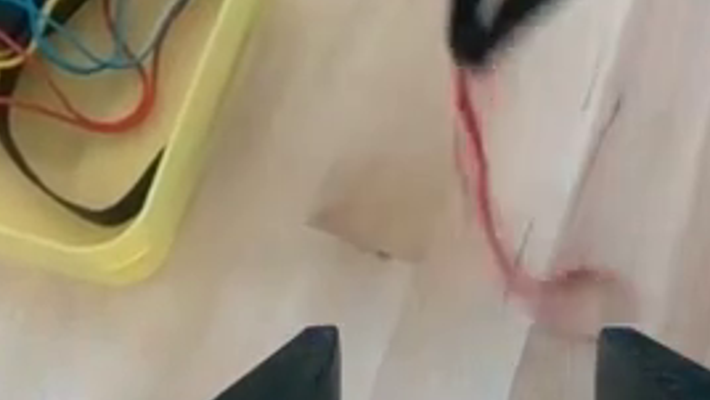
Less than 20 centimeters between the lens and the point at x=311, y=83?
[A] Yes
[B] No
[B]
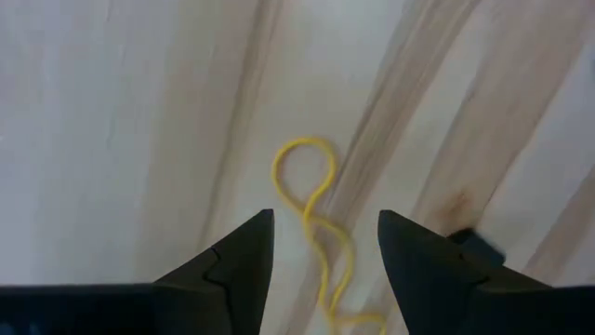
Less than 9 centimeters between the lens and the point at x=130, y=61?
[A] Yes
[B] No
[B]
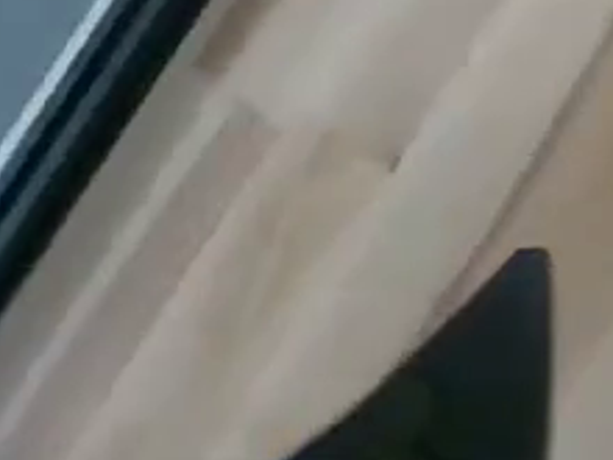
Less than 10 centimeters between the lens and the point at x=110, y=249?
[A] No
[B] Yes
[A]
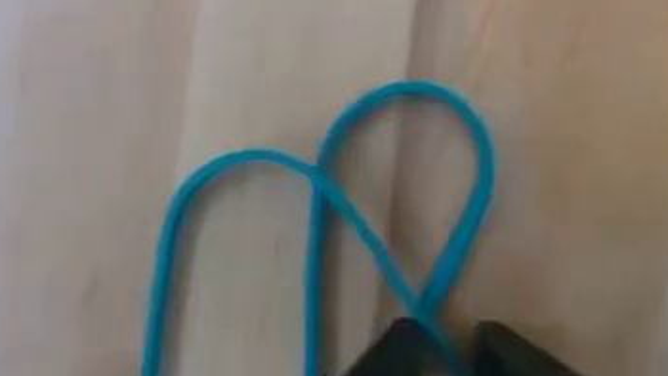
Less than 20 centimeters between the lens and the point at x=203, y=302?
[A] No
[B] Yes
[B]
